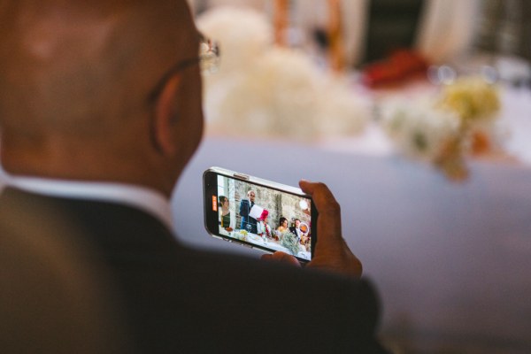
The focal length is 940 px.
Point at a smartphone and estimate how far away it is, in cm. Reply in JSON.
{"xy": [259, 213], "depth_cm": 109.1}
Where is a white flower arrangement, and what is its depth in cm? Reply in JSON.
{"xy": [272, 85], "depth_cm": 251.9}
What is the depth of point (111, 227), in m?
1.062
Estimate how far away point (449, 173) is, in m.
2.421
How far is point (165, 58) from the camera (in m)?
1.141
